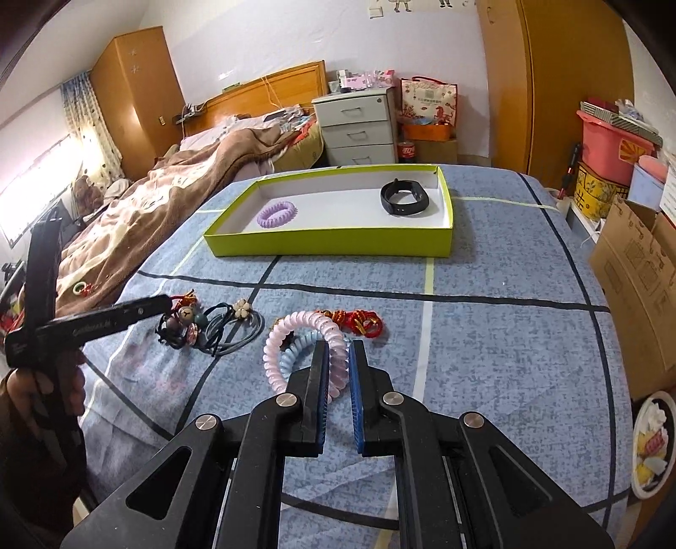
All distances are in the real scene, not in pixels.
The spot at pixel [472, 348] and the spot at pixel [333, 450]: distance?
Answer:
111 mm
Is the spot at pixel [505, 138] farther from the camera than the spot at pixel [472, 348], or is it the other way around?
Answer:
the spot at pixel [505, 138]
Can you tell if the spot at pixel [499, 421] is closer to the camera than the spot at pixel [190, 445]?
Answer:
no
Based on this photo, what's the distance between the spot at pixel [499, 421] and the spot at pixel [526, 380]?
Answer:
34 mm
